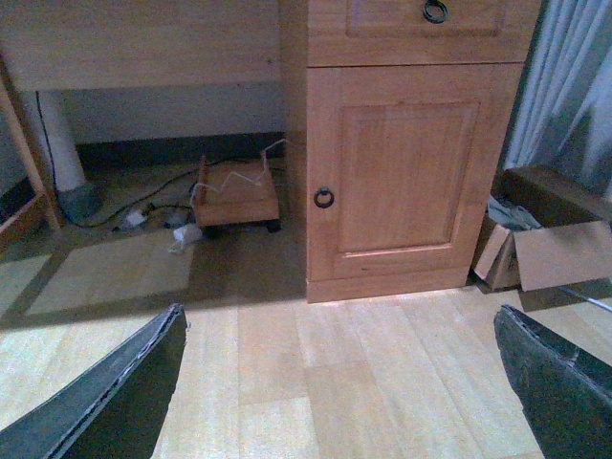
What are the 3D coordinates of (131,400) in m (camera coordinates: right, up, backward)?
(-0.034, -0.033, -0.074)

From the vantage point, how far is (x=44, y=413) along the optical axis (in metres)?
0.064

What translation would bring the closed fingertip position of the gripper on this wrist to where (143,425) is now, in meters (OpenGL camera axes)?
(-0.042, -0.018, 0.021)

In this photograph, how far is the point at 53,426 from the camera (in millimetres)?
61

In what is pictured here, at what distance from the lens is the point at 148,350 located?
0.080 m

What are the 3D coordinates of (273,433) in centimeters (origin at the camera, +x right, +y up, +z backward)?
(-5.4, -33.5, -63.6)

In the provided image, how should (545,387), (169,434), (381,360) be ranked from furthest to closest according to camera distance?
(381,360) → (169,434) → (545,387)

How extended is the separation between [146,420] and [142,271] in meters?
1.076

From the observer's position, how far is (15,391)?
71.0 cm

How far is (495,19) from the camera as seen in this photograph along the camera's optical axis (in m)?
0.650

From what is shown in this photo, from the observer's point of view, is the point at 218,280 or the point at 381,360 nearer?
the point at 381,360

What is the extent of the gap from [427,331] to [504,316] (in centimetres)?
79.8

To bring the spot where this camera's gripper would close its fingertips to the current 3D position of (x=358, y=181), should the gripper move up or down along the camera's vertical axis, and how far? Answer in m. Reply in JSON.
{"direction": "up", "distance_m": 0.127}

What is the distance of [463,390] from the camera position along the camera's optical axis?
70.9 centimetres

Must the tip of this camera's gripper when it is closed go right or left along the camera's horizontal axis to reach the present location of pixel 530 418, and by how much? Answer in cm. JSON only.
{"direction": "right", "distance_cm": 4.3}

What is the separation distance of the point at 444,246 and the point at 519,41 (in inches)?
16.25

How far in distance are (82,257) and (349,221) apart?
32.97 inches

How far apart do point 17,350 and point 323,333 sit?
656mm

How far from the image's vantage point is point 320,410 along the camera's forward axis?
67.5 centimetres

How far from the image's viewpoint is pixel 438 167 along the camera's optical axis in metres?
0.770

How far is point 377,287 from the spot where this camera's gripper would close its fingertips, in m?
0.771

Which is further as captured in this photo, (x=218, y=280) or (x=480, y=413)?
(x=218, y=280)

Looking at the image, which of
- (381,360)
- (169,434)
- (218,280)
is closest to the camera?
(169,434)

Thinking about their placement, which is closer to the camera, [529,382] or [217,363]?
[529,382]

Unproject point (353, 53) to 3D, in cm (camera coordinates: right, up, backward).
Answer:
(8.1, 31.0, -64.9)

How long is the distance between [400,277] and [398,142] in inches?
11.80

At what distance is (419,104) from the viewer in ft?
2.308
